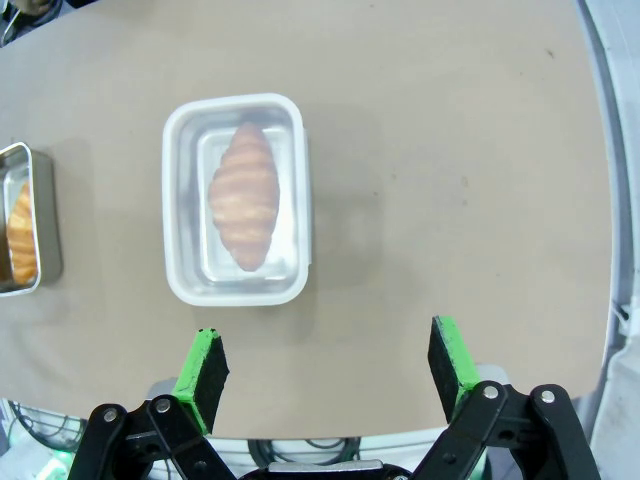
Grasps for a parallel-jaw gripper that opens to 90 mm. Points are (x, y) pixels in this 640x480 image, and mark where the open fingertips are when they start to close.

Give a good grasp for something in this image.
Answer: [[155, 246], [200, 243]]

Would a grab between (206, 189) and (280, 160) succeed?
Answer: Yes

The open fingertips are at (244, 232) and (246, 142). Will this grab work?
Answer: No

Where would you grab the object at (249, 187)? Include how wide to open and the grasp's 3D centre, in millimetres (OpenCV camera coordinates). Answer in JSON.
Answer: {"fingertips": [[205, 196], [290, 194]], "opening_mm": 87, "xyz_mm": [-73, -51, 351]}

